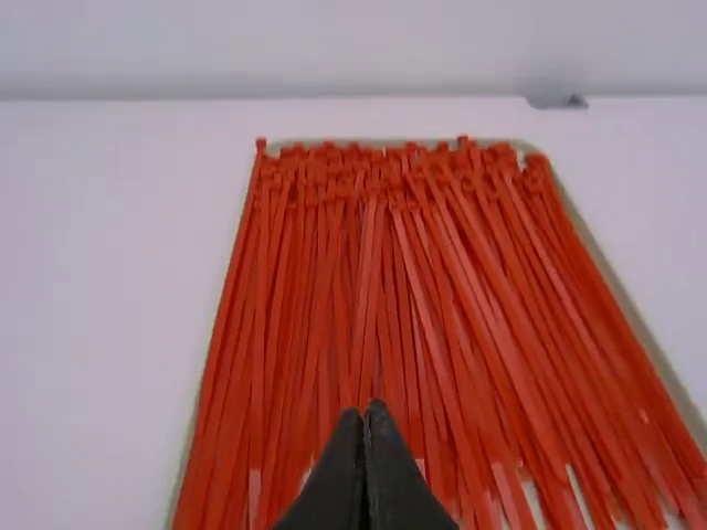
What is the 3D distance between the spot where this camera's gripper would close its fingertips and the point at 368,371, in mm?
145

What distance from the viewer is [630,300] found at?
282 millimetres

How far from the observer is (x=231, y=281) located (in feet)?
0.919

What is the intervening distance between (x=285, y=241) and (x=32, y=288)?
17.0 cm

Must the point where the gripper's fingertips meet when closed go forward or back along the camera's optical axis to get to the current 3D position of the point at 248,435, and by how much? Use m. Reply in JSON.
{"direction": "forward", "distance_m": 0.120}

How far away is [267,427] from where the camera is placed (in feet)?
0.715

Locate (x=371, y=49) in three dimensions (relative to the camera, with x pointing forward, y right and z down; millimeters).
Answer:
(481, 10, -247)

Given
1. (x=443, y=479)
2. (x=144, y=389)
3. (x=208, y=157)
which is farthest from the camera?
(x=208, y=157)

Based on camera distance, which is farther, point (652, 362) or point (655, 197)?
point (655, 197)

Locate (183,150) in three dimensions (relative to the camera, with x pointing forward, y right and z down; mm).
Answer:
(409, -171, -113)

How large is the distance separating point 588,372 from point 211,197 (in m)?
0.302

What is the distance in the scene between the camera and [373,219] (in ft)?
1.053

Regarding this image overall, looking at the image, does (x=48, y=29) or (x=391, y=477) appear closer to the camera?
(x=391, y=477)

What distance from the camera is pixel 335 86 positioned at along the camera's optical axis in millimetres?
507

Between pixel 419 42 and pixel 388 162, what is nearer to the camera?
pixel 388 162

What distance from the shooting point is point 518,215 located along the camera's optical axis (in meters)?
0.329

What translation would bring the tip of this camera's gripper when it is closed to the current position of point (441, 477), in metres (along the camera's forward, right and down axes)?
(0.106, 0.036, 0.063)

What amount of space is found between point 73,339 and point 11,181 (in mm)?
207

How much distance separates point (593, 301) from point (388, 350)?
0.139 metres

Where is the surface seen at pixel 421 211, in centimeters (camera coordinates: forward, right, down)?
(32.9, 4.4, -4.4)

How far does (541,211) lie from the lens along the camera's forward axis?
334 mm

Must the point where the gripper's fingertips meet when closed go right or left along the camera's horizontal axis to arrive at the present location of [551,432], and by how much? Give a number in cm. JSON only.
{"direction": "right", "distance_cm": 9.4}

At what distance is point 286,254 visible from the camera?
298 millimetres

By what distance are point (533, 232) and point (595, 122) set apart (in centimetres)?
23.7

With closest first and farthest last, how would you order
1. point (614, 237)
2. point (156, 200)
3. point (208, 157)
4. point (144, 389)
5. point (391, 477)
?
point (391, 477) < point (144, 389) < point (614, 237) < point (156, 200) < point (208, 157)

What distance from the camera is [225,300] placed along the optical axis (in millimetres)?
269

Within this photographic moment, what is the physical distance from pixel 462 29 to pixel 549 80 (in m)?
0.127
